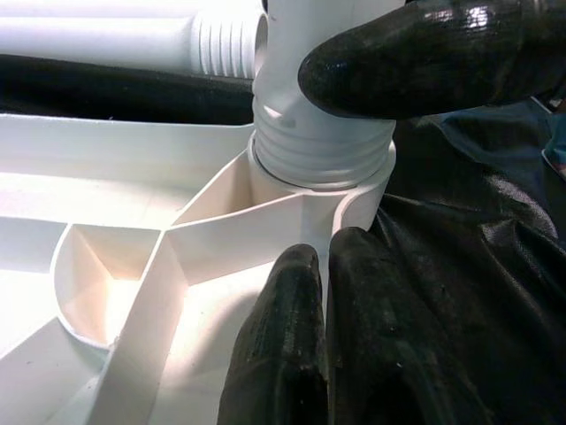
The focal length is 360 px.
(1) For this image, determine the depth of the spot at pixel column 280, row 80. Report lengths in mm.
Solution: 111 millimetres.
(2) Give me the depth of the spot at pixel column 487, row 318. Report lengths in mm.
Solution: 143 millimetres.
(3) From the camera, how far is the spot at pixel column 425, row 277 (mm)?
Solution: 153 millimetres.
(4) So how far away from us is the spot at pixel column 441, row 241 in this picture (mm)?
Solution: 163 millimetres.
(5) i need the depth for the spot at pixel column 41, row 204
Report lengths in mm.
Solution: 195 millimetres.
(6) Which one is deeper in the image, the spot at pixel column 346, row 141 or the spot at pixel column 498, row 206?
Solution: The spot at pixel column 498, row 206.
